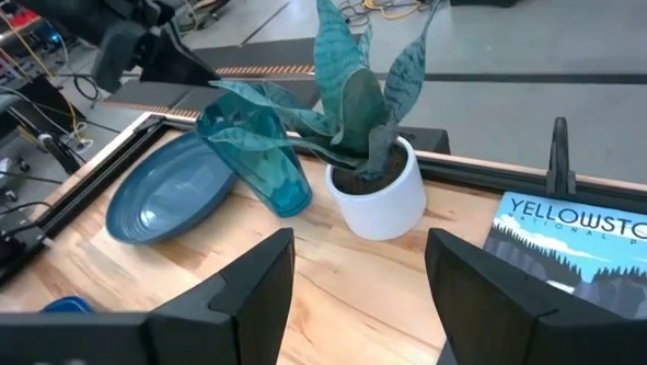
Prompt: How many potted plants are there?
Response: One

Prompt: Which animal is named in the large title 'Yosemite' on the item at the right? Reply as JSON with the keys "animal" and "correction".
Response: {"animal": null, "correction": "The title doesn't say Yosemite; it reads 'Yellowsto', cut off at the photo's edge, and it names no animal."}

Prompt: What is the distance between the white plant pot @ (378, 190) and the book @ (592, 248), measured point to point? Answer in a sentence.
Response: From the white plant pot @ (378, 190) to the book @ (592, 248) it is 19.5 centimeters.

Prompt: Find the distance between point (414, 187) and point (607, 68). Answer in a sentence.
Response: Measured in 3D, the distance from point (414, 187) to point (607, 68) is 189.4 centimeters.

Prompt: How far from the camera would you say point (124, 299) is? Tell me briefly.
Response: The photo places point (124, 299) at a depth of 48.5 centimeters.

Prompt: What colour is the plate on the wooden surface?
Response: Blue

